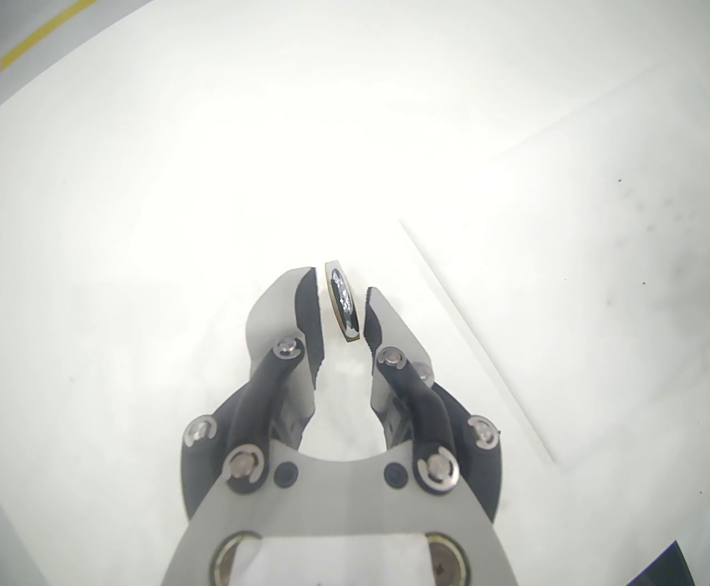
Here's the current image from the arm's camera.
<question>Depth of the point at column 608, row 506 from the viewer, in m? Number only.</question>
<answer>0.167</answer>
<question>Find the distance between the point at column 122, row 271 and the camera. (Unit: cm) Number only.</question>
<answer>18.0</answer>
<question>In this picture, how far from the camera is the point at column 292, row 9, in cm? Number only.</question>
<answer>19.4</answer>
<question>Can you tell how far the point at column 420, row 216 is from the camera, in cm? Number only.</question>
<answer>18.0</answer>
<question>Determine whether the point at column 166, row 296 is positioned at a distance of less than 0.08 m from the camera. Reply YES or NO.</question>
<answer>NO</answer>
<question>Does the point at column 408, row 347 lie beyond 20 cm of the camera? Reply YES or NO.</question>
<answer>NO</answer>
